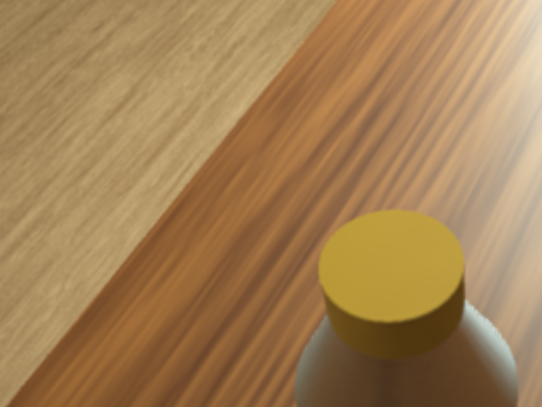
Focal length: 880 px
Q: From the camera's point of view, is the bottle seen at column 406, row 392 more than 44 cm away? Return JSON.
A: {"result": false}
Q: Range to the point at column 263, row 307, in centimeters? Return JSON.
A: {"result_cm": 36.2}
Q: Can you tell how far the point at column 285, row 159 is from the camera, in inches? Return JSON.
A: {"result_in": 16.6}
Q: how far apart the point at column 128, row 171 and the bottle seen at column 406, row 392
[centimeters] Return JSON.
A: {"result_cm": 153.4}
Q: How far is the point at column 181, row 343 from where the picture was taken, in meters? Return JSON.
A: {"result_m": 0.357}
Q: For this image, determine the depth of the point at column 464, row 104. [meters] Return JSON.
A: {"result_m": 0.427}
